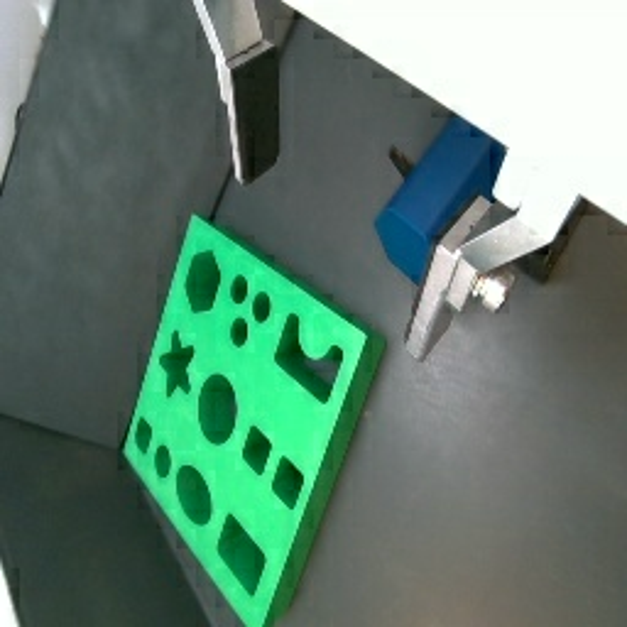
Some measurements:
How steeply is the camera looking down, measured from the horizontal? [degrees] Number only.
60

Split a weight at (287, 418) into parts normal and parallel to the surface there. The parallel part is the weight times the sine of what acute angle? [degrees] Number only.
0

